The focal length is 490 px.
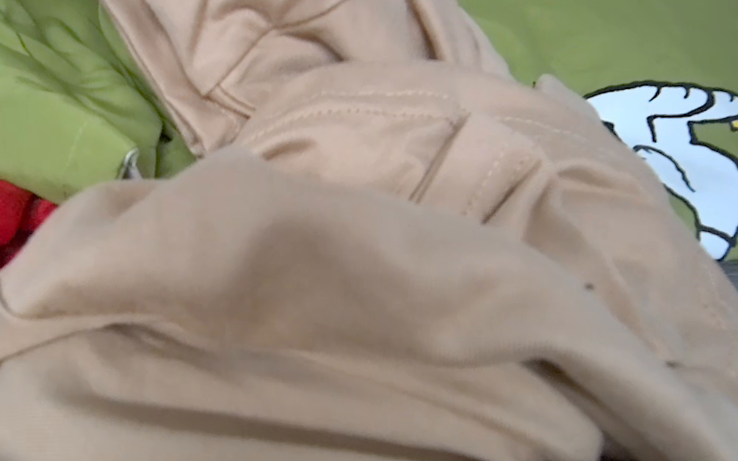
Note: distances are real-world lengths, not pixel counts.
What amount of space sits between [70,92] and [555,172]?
0.133 m

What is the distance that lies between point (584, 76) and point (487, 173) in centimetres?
19.3

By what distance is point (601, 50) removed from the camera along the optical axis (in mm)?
300

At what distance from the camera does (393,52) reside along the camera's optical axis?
148mm

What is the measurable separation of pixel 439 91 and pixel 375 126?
1.9 centimetres

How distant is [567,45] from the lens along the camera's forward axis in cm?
29.6

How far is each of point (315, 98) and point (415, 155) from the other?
0.092 ft

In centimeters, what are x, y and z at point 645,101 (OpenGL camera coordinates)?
(12.4, 5.5, -28.8)

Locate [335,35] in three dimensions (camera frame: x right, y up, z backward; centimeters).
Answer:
(-1.1, 4.9, -14.3)

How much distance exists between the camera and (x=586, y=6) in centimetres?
31.2

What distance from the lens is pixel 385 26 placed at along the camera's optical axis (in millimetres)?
148

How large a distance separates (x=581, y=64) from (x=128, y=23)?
231mm

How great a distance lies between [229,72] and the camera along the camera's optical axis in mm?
139

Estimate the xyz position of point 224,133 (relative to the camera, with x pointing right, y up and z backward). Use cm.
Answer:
(-4.2, 2.7, -14.1)

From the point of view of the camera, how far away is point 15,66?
0.425 ft

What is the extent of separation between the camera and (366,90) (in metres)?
0.130

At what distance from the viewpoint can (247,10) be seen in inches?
5.44
